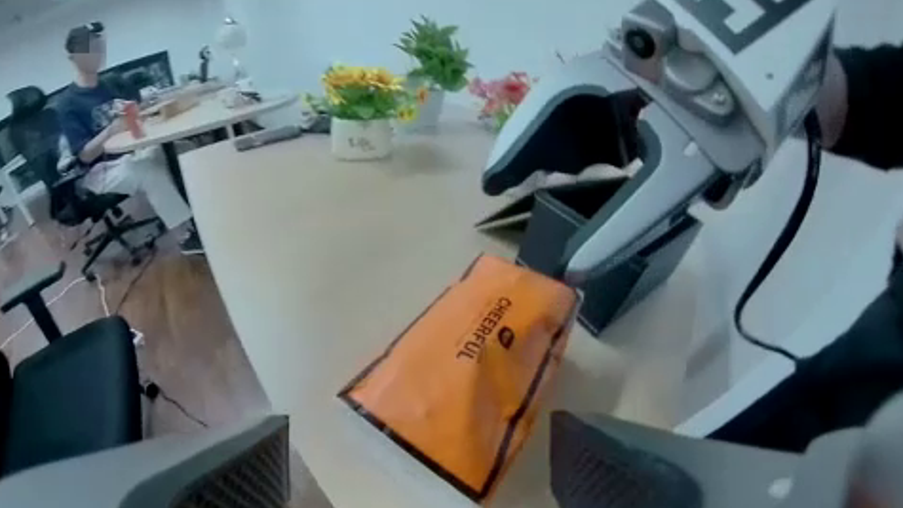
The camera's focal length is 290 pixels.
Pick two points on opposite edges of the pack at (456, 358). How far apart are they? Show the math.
Physical span: about 8.0 cm
Edges: (414, 322), (532, 424)
Span in the image = sqrt((532 - 414)^2 + (424 - 322)^2) = 156 px
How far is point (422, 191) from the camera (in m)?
0.441
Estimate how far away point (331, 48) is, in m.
1.498
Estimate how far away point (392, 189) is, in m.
0.437
